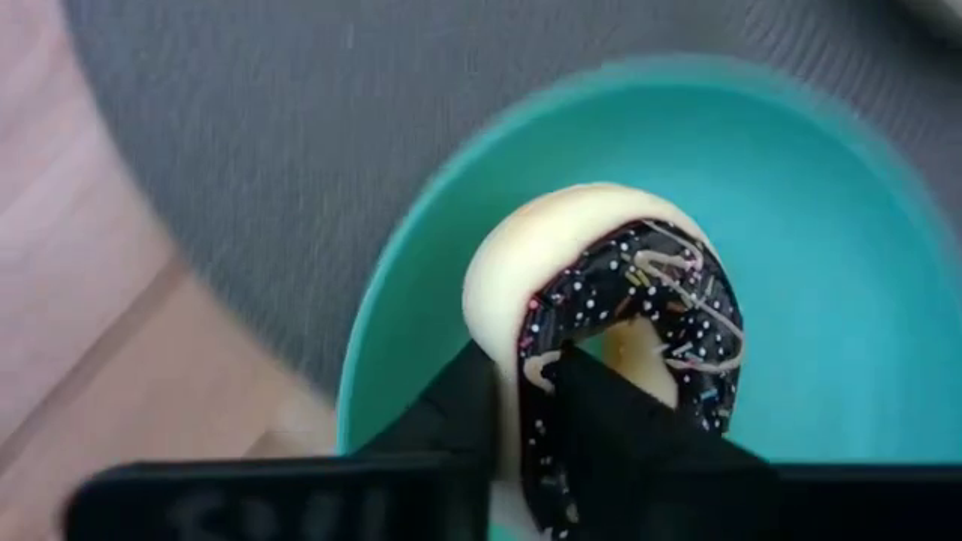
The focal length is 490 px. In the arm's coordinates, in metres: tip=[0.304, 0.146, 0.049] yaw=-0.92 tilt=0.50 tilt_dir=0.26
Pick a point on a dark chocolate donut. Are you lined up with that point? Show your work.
Dark chocolate donut: at (632, 301)
Where the gripper would land: (497, 355)
Gap right in the image ≈ 0.017 m
Gap up in the image ≈ 0.013 m
Image right, in the arm's axes = (cos(yaw), sin(yaw)) = (cos(-0.92), sin(-0.92)) = (0.606, -0.796)
Image up, in the arm's axes = (-sin(yaw), cos(yaw)) = (0.796, 0.606)
Move = gap right * image right + gap up * image up = 0.017 * (0.606, -0.796) + 0.013 * (0.796, 0.606) = (0.021, -0.006) m
Goal = tip + move = (0.304, 0.146) + (0.021, -0.006) = (0.325, 0.140) m
Distance to move = sqrt(0.021^2 + (-0.006)^2) = 0.022 m
Lined up (within 0.02 m)? 0.022 >= 0.02, so no
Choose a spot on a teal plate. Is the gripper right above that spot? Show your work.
Teal plate: at (842, 226)
Where the gripper would land: (497, 355)
Gap right in the image ≈ 0.112 m
Gap up in the image ≈ 0.040 m
Image right, in the arm's axes = (cos(yaw), sin(yaw)) = (cos(-0.92), sin(-0.92)) = (0.606, -0.796)
Image up, in the arm's axes = (-sin(yaw), cos(yaw)) = (0.796, 0.606)
Move = gap right * image right + gap up * image up = 0.112 * (0.606, -0.796) + 0.040 * (0.796, 0.606) = (0.100, -0.065) m
Goal = tip + move = (0.304, 0.146) + (0.100, -0.065) = (0.404, 0.081) m
Distance to move = sqrt(0.100^2 + (-0.065)^2) = 0.119 m
Lined up (within 0.02 m)? 0.119 >= 0.02, so no
